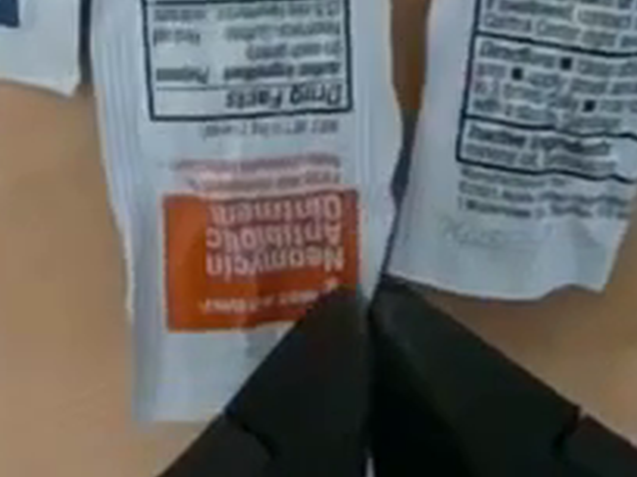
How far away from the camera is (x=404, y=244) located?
4.16 inches

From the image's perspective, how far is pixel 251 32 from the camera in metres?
0.100

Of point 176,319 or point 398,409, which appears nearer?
point 398,409

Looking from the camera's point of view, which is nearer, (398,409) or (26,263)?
(398,409)

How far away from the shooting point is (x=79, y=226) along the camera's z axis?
0.356 ft

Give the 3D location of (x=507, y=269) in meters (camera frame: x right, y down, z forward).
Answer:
(0.019, 0.003, 0.104)

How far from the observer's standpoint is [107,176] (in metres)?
0.106

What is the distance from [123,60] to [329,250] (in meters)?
0.029

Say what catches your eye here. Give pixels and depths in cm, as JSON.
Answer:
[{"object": "ointment packet", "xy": [254, 98], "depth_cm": 10.2}]

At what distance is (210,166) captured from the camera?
0.342ft

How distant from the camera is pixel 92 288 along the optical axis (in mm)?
111

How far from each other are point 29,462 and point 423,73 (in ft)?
0.207

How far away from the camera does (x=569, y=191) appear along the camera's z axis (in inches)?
3.96

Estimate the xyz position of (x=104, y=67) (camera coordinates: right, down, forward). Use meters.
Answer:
(-0.022, -0.018, 0.102)

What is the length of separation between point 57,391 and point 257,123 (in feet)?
0.128

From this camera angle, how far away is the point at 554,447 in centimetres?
7.1

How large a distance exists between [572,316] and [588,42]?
2.9 centimetres
